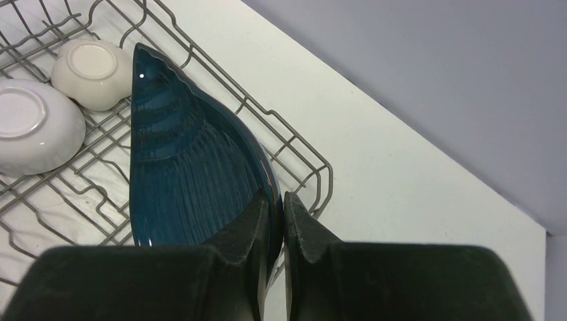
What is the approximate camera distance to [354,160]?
0.522 metres

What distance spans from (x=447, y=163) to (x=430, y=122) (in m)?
0.104

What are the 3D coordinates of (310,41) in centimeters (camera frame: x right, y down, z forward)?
(5.6, -22.6, 55.1)

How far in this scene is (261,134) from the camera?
46.6 cm

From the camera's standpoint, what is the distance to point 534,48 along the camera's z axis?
0.389 metres

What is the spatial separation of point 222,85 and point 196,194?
31.6 cm

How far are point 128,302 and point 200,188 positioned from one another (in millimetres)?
158

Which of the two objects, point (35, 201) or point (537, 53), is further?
point (537, 53)

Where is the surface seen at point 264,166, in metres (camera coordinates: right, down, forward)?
(-0.009, 0.003, 0.147)

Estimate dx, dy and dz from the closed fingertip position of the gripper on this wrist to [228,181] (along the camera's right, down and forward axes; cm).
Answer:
(-2.8, -0.6, 2.1)

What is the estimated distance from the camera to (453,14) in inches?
15.77

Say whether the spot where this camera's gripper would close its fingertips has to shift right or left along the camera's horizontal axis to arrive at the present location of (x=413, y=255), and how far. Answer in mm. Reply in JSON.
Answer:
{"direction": "right", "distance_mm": 18}

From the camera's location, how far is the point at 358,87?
23.07 inches

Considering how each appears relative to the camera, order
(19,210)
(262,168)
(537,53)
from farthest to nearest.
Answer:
(537,53) → (19,210) → (262,168)

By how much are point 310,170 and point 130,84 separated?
0.296 meters

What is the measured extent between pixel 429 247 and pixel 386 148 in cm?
55.7

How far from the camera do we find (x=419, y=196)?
1.813ft

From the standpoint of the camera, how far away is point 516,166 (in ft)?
1.860

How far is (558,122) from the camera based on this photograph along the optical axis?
456 millimetres

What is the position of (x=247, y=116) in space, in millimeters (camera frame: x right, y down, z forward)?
(-55, -69, 466)

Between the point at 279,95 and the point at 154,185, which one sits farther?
the point at 279,95

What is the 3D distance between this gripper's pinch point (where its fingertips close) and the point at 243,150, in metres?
0.031

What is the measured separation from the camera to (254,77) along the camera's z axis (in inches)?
19.54

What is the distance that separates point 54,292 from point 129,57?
1.452 ft

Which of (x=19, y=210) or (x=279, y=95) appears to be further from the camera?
(x=279, y=95)

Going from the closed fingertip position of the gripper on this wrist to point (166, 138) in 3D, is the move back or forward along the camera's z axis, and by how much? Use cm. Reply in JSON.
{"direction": "forward", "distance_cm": 4.5}

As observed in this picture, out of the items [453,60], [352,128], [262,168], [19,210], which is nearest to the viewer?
[262,168]
